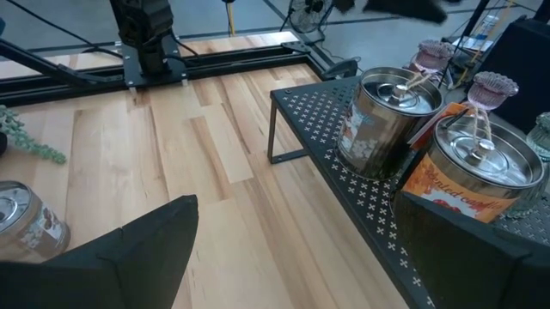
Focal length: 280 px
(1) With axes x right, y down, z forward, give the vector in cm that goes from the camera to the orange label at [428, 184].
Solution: [12.2, 2.3, 21.8]
